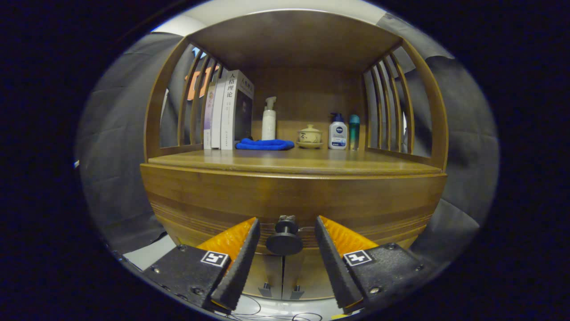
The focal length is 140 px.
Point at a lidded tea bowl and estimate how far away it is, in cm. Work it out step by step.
Location: (310, 135)
Endpoints: (298, 136), (321, 136)
Apparent size = 321 - 298 = 23 px
Real size ≈ 6.8 cm
Depth = focal length · real size / apparent size = 140 · 6.8 / 23 = 41.4 cm
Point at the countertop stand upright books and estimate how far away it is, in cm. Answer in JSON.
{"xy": [229, 111], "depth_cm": 32.7}
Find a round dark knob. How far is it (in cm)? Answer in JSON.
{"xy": [285, 238], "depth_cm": 11.3}
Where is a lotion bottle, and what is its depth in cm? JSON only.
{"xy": [338, 133], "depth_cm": 44.3}
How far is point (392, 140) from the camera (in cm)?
31.3
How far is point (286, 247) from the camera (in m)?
0.113
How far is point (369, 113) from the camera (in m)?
0.425
